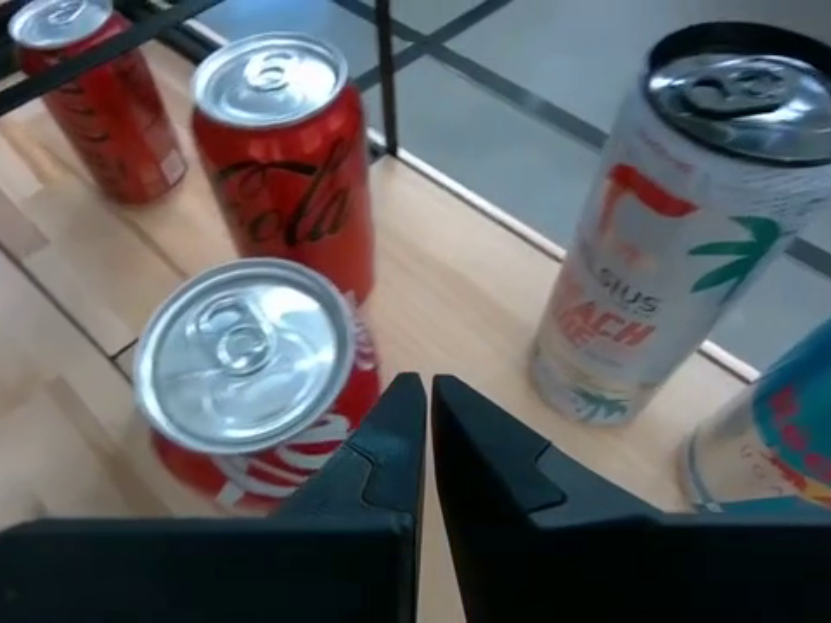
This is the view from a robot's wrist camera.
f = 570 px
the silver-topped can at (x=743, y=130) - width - 50 millimeters
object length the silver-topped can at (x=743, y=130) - 153 millimeters
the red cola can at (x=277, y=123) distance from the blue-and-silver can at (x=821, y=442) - 189 millimeters
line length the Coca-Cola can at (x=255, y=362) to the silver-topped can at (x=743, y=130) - 127 millimeters
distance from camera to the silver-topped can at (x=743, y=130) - 130 millimeters
